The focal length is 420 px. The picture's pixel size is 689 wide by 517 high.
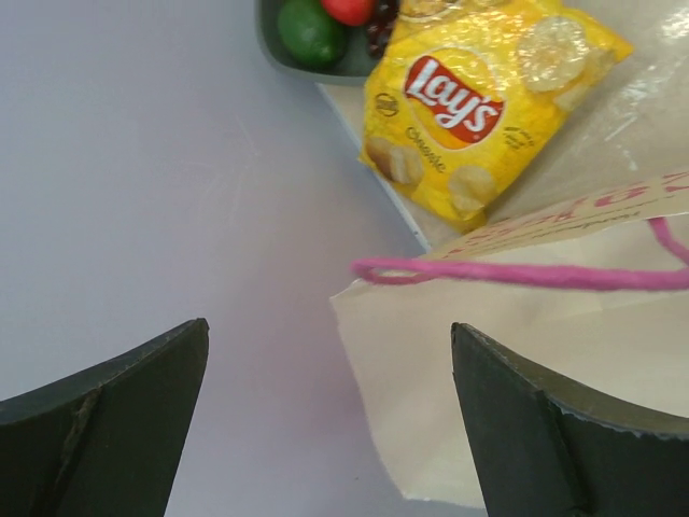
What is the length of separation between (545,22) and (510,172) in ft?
0.362

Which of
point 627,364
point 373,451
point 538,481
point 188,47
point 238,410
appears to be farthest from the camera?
point 188,47

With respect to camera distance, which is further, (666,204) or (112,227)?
(112,227)

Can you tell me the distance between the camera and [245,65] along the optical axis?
1.570 ft

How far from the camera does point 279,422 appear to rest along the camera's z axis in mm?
290

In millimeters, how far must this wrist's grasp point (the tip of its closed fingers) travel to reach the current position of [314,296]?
224

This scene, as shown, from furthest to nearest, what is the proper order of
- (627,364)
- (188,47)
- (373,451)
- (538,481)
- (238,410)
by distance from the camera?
(188,47) → (627,364) → (373,451) → (238,410) → (538,481)

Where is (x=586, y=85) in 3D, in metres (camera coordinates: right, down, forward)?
(0.170, -0.128, 0.301)

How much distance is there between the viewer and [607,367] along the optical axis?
15.18 inches

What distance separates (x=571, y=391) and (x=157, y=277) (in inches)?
10.54

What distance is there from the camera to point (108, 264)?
0.880 ft

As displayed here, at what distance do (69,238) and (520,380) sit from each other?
0.905 ft

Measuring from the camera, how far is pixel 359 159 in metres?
0.492

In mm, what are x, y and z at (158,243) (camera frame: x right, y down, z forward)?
(-138, -13, 299)

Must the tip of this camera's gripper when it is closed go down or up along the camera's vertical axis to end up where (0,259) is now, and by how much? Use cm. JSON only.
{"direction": "up", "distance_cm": 2.6}

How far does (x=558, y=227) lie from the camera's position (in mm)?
174

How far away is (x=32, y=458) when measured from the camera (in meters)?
0.065

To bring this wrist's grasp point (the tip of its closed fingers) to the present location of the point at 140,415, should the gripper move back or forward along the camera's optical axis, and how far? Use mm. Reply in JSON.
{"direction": "back", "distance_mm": 50}

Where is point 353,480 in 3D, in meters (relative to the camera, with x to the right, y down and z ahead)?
(0.002, 0.160, 0.304)

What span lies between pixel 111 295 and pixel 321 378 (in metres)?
0.162

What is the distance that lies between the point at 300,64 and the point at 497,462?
1.462 feet

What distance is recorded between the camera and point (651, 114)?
1.084 ft

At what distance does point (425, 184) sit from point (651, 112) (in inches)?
7.44

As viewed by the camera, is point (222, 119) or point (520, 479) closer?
point (520, 479)

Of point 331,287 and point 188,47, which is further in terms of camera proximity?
point 188,47

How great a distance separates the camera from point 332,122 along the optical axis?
21.00 inches

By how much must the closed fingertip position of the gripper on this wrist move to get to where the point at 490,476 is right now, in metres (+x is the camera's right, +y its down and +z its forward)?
(0.044, 0.031, -0.041)
